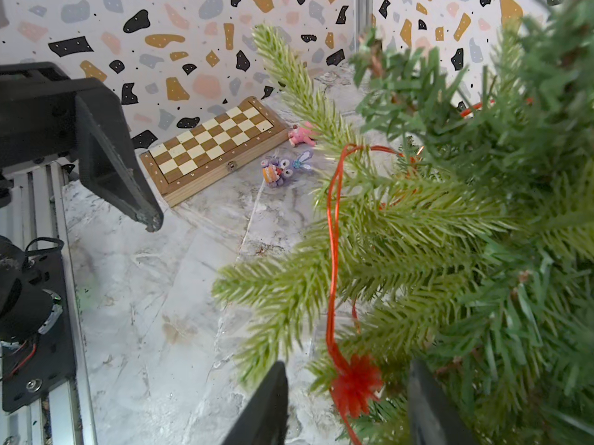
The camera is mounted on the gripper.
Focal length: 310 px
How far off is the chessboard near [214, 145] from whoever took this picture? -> 0.598 m.
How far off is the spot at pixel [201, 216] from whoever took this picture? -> 0.550 m.
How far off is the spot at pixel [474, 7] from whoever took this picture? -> 0.485 m.
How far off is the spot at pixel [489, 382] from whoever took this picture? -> 0.109 m.
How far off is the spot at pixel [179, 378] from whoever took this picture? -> 0.421 m.
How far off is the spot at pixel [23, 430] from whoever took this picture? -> 0.423 m.
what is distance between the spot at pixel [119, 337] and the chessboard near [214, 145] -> 0.315 m.
